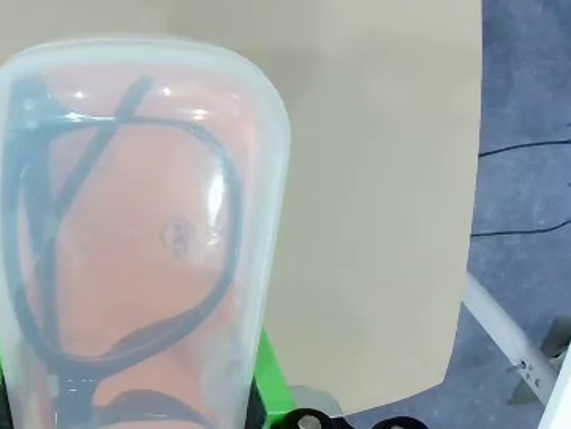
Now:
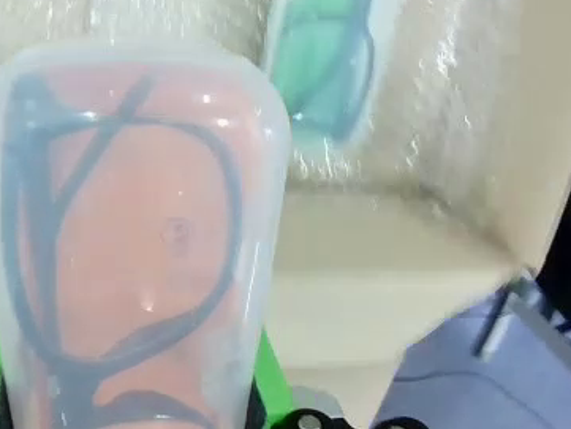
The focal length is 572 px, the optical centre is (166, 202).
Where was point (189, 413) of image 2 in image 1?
moved
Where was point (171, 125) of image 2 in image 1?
moved
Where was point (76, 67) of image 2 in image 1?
moved
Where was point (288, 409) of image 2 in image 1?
on the gripper
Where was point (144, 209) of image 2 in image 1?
moved
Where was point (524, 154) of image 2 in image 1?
out of view
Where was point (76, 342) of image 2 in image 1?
moved
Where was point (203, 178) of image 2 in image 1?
moved
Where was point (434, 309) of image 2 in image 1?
out of view
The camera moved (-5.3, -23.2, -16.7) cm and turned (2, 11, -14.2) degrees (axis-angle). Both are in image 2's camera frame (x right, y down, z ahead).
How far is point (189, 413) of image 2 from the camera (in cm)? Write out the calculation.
Same point in image 1: it moved, so can't triangulate
Depth ≈ 12.0 cm
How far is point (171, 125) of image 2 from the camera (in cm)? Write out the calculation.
Same point in image 1: it moved, so can't triangulate
Depth ≈ 9.9 cm
